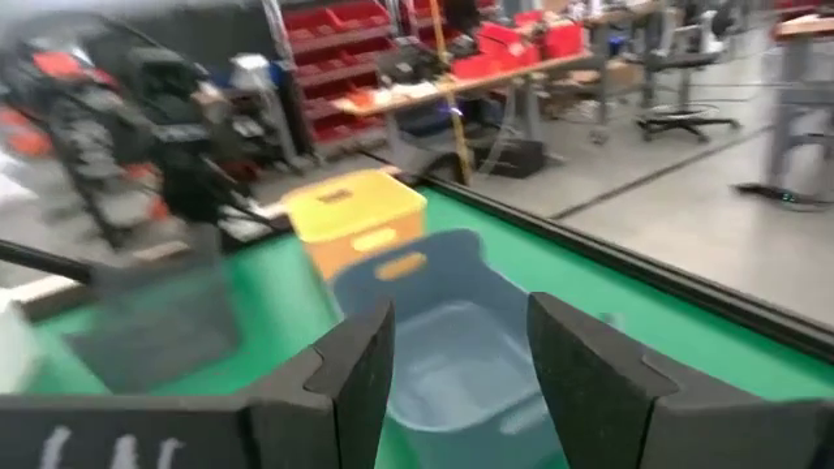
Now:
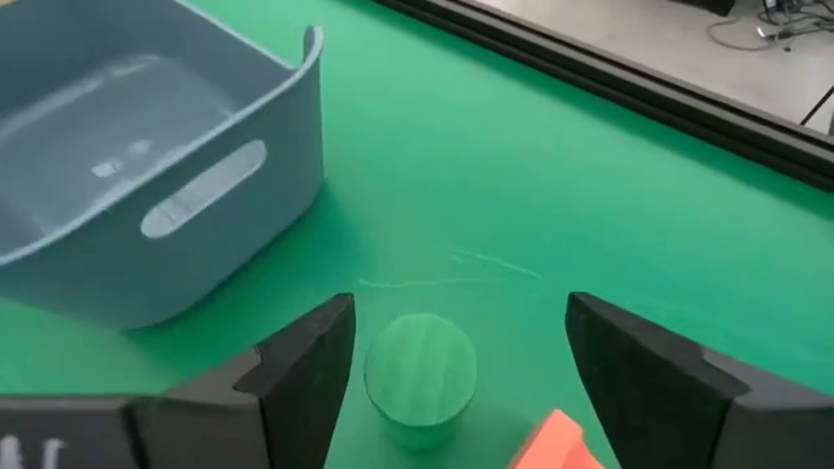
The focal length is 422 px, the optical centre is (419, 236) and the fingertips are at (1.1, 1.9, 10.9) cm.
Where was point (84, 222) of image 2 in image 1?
[477, 421]
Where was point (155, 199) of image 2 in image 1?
[507, 414]
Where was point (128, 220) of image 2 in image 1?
[494, 423]
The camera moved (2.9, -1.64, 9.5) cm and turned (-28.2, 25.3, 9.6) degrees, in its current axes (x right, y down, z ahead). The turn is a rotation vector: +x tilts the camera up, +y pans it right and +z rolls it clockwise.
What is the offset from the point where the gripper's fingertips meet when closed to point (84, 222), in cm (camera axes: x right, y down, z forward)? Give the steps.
Same point in image 1: (477, 421)
Lens distortion: small
Without the rotation = (477, 421) rotated by (28.2, -25.3, -9.6) degrees = (298, 207)
Parallax in x = 298 − 84 = 214 px
Pixels from centre = 298 − 419 = -121 px
Depth = (focal length × move right − pixels from centre × move ahead) / parallax = (422 × 2.9 − (-121) × 9.5) / 214 = (1223.8 − (-1149.5)) / 214 = 2373.3 / 214 = 11.1 cm
Right of the camera = (x − centre x) × depth / focal length = (84 − 419) × 11.1 / 422 = -8.8 cm
Down from the camera = (y − centre y) × depth / focal length = (222 − 236) × 11.1 / 422 = -0.4 cm
Offset = (right, down, depth) − fingertips = (-8.8, -0.4, 11.1) − (1.1, 1.9, 10.9) = (-9.9, -2.3, 0.2) cm
If I closed now, would that point be between the fingertips? no
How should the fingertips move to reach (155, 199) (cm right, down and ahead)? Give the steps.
Same point in image 1: (507, 414)
Lens distortion: small
Without the rotation = (507, 414) rotated by (28.2, -25.3, -9.6) degrees = (325, 194)
Parallax in x = 325 − 155 = 170 px
Pixels from centre = 325 − 419 = -94 px
Depth = (focal length × move right − pixels from centre × move ahead) / parallax = (422 × 2.9 − (-94) × 9.5) / 170 = (1223.8 − (-893)) / 170 = 2116.8 / 170 = 12.5 cm
Right of the camera = (x − centre x) × depth / focal length = (155 − 419) × 12.5 / 422 = -7.8 cm
Down from the camera = (y − centre y) × depth / focal length = (199 − 236) × 12.5 / 422 = -1.1 cm
Offset = (right, down, depth) − fingertips = (-7.8, -1.1, 12.5) − (1.1, 1.9, 10.9) = (-8.9, -3.0, 1.6) cm
If I closed now, would that point be between the fingertips? no
